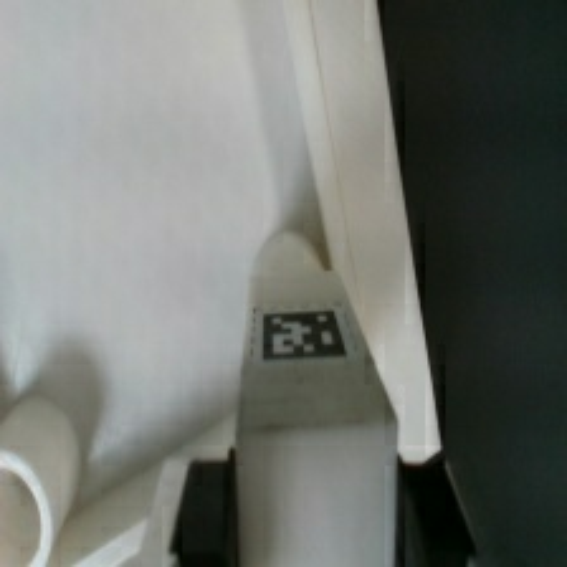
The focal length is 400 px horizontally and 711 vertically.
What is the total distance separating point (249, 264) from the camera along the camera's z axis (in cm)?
16.6

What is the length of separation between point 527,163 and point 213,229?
13.4cm

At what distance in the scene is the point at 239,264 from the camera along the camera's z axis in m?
0.166

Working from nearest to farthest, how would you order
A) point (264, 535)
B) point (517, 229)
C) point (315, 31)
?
point (264, 535) → point (315, 31) → point (517, 229)

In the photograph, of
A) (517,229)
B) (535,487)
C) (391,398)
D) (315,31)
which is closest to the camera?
(315,31)

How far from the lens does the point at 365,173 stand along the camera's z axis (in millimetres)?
138

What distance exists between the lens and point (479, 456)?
0.191 metres

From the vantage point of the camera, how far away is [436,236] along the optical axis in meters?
0.173

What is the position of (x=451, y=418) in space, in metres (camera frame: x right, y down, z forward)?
(0.076, 0.037, 0.187)

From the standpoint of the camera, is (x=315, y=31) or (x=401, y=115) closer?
(x=315, y=31)

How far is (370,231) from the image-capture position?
14.1 centimetres

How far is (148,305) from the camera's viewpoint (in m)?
0.167

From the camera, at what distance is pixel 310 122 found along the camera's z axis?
0.134 metres

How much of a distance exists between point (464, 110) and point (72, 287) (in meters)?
0.166

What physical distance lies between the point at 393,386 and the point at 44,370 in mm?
143

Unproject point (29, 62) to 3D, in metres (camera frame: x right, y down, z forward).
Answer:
(-0.096, -0.045, 0.149)

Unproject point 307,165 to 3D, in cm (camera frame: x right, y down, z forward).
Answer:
(0.8, -2.6, 16.2)

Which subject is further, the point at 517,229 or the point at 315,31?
the point at 517,229

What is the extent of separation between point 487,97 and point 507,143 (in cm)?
1.5

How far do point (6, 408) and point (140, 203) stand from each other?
0.256 ft

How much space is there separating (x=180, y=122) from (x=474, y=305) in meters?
0.133

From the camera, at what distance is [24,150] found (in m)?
0.154
